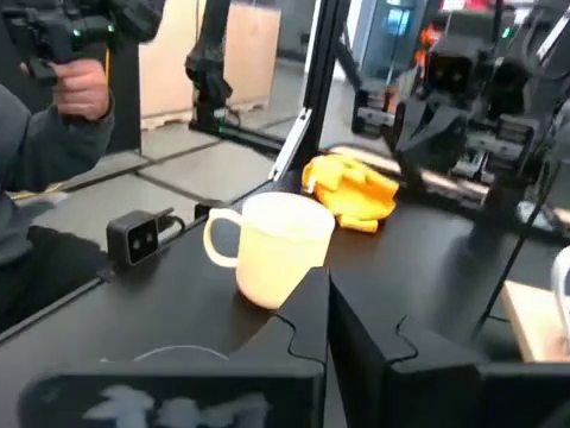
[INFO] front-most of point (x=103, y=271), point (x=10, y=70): Point (x=103, y=271).
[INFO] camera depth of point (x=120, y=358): 30.0 centimetres.
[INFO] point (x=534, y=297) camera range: 37.8 centimetres.
